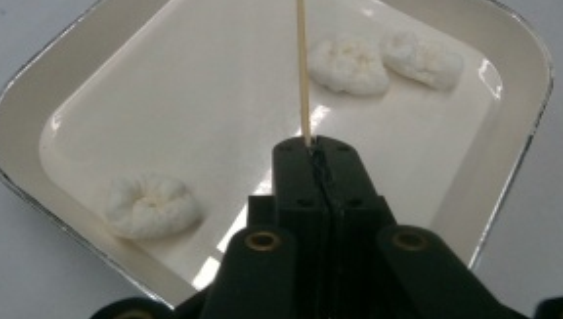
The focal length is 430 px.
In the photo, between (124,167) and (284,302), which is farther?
(124,167)

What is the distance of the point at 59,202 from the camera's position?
128mm

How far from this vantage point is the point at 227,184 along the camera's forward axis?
14.2cm

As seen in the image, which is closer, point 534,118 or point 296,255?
point 296,255

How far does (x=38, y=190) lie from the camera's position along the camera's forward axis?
125 millimetres

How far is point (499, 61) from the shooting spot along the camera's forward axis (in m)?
0.164

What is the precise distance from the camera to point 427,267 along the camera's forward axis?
0.066 m

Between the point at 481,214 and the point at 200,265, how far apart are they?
9.3cm

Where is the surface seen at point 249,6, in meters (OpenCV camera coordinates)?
(-0.014, -0.063, 0.173)

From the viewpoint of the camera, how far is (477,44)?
0.168 meters

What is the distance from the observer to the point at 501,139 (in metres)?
0.151

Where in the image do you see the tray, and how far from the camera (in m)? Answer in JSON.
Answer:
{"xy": [30, 79], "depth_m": 0.137}

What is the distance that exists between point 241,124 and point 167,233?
4.7cm

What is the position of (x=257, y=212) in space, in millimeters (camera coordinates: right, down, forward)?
(-5, 11, 89)

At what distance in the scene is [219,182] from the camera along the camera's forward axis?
142 millimetres

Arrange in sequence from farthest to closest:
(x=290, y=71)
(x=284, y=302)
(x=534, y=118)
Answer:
1. (x=290, y=71)
2. (x=534, y=118)
3. (x=284, y=302)

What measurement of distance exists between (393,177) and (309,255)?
0.074 meters

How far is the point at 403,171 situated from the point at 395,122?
1.9 cm
